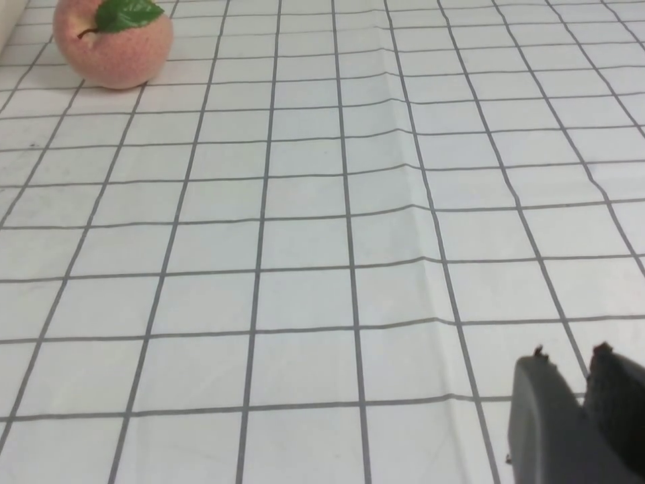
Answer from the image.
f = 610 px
i need the depth for the point at (130, 300)
Give it in m. Return JSON.

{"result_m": 0.303}

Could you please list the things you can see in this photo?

I can see a peach with a green leaf, a white cloth with a dark grid pattern, a dark gripper at the lower right, and part of a pale object at the upper left edge.

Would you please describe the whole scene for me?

A white cloth with a grid of dark lines covers the surface, and it has a few soft creases. A peach with a leaf rests near the top left, beside the edge of a pale object. Part of a dark gripper shows in the lower right corner.

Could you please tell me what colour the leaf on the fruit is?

It is green.

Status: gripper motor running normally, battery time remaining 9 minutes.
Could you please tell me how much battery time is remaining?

The battery has 9 minutes remaining.

